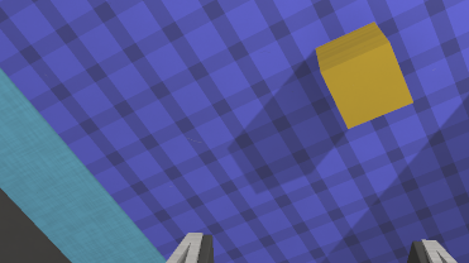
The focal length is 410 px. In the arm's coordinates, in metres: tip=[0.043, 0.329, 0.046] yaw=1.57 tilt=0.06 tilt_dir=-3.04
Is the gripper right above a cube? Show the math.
Cube: at (363, 75)
Spot straight below the gripper: (293, 42)
Gap right in the image ≈ 0.031 m
Gap up in the image ≈ -0.003 m
Image right, in the arm's axes = (cos(yaw), sin(yaw)) = (cos(1.57), sin(1.57)) = (0.001, 1.000)
Image up, in the arm's axes = (-sin(yaw), cos(yaw)) = (-1.000, 0.001)
Move = gap right × image right + gap up × image up = 0.031 × (0.001, 1.000) + (-0.003) × (-1.000, 0.001) = (0.003, 0.031) m
Target = tip + move = (0.043, 0.329) + (0.003, 0.031) = (0.046, 0.360) m
Length of the move = √(0.003² + 0.031²) = 0.031 m
Lined up (within 0.02 m)? 0.031 ≥ 0.02, so no
